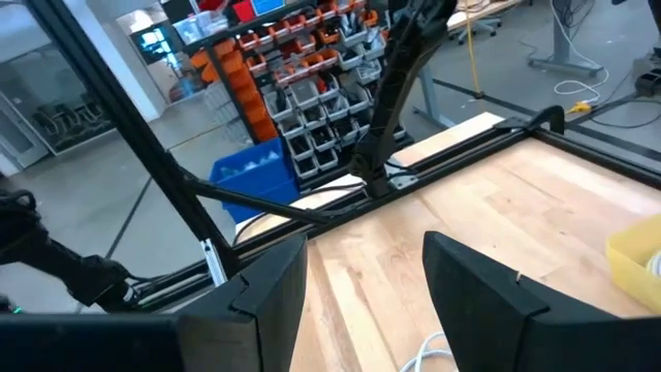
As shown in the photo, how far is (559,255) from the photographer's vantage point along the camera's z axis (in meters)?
0.488

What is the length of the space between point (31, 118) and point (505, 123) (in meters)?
6.691

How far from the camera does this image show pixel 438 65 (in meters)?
3.891

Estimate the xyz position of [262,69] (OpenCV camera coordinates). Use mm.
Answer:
(-469, -799, 2253)

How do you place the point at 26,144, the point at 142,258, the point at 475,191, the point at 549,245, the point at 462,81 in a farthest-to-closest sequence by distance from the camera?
the point at 26,144, the point at 462,81, the point at 142,258, the point at 475,191, the point at 549,245

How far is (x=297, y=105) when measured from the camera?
7.240 ft

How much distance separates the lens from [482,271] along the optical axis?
7.5cm

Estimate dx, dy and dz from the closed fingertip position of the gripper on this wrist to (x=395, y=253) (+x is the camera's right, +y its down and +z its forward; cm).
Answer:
(10.3, 10.1, 49.4)

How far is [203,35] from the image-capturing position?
2.385 metres

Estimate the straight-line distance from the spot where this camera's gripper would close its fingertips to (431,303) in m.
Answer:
0.440

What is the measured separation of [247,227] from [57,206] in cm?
485.4

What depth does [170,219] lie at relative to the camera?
2.939 metres

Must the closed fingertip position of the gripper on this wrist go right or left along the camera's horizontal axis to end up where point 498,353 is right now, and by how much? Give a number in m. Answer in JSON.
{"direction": "right", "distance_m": 0.023}

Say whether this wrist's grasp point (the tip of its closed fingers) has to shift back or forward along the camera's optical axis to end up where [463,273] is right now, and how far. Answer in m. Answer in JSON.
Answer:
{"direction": "back", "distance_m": 0.030}

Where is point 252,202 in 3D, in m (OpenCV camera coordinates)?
(-0.155, 0.028, 0.651)

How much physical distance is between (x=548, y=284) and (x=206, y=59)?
2590mm

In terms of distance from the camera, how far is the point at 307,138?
232.6 centimetres

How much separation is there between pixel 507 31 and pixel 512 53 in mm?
810

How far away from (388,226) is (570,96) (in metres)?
2.469

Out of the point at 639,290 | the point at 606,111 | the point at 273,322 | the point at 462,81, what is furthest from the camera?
the point at 462,81

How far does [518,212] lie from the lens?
58.3 centimetres

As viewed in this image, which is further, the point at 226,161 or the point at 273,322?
the point at 226,161

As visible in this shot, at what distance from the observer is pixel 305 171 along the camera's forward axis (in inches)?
95.91

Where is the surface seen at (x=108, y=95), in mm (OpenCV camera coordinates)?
(-341, -141, 505)

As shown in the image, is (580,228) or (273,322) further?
(580,228)

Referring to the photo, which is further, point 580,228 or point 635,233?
point 580,228

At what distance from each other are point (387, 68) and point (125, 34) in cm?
578.8
